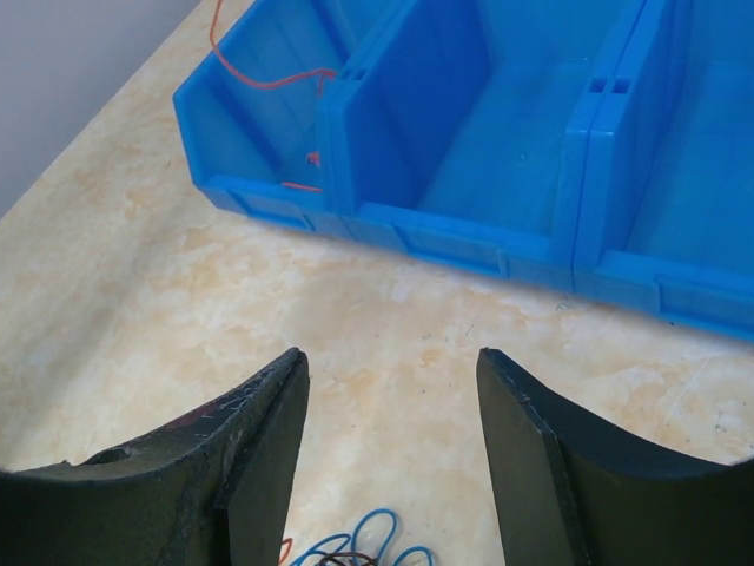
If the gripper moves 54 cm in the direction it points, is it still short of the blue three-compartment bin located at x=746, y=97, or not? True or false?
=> False
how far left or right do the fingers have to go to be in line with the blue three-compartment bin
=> Right 23.4 cm
